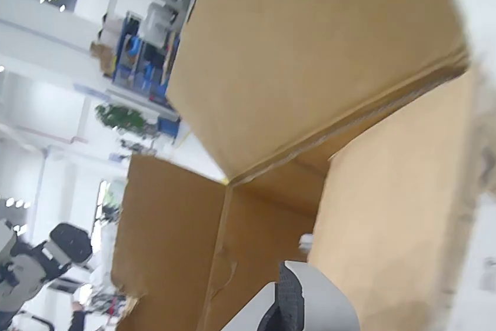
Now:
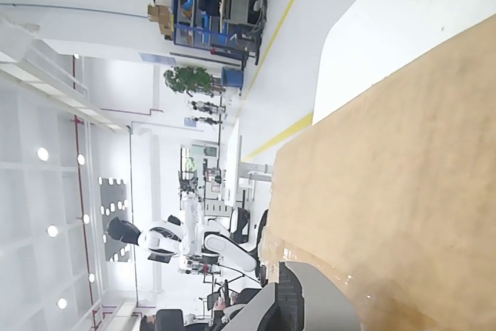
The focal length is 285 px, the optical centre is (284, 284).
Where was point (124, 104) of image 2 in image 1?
[44, 127]
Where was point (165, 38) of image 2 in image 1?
[104, 75]
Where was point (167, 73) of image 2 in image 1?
[99, 107]
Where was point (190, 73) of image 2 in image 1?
[124, 113]
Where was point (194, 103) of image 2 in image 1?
[123, 142]
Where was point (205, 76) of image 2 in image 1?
[139, 119]
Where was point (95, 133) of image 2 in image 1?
[2, 150]
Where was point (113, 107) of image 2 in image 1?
[30, 127]
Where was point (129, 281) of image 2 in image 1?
hidden
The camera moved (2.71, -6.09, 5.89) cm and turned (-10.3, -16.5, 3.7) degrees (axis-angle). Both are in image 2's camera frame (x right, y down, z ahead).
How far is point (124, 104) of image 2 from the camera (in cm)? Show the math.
Same point in image 1: (44, 127)
Lens distortion: too large to triangulate
Estimated depth ~ 606.1 cm
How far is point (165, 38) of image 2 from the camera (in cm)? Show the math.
Same point in image 1: (104, 75)
Lens distortion: too large to triangulate
Estimated depth ~ 451.0 cm
